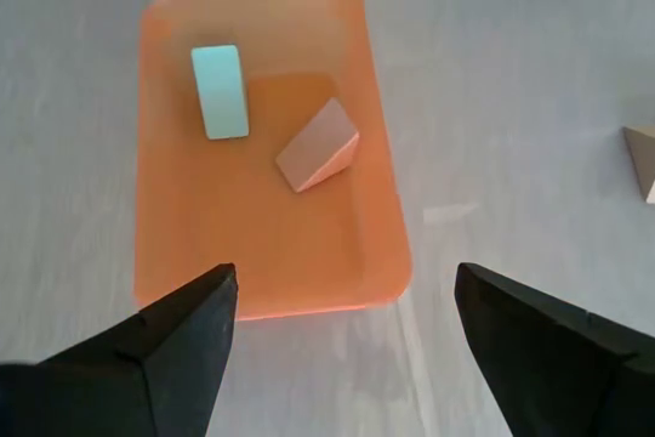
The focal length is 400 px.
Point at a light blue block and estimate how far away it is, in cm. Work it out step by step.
Location: (220, 90)
Endpoints: (213, 46), (228, 137)
Span in pixels = sqrt((228 - 213)^2 + (137 - 46)^2) = 92 px
Actual span: about 5.7 cm
Depth = focal length * actual span / span in pixels = 400 * 5.7 / 92 = 24.8 cm
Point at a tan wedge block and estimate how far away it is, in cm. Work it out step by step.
Location: (317, 143)
Endpoints: (289, 185), (350, 120)
Span in pixels = sqrt((350 - 289)^2 + (185 - 120)^2) = 89 px
Actual span: about 5.6 cm
Depth = focal length * actual span / span in pixels = 400 * 5.6 / 89 = 25.2 cm
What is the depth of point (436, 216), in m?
0.259
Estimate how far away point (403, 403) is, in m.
0.225
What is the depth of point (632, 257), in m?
0.251
